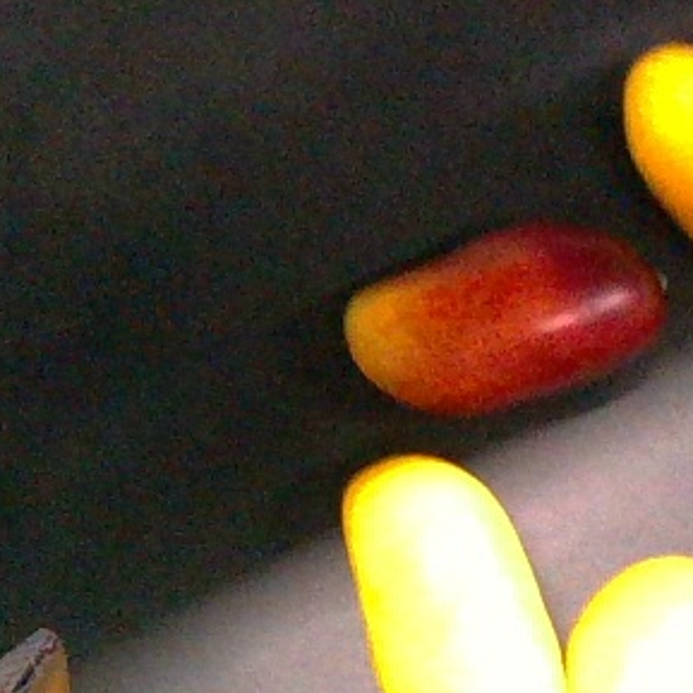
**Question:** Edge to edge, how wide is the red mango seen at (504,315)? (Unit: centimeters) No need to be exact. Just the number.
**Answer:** 7

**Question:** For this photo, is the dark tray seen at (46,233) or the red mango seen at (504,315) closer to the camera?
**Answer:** red mango

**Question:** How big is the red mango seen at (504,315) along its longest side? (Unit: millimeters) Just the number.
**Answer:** 119

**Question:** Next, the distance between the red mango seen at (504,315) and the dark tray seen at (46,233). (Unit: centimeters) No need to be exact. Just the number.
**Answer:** 23

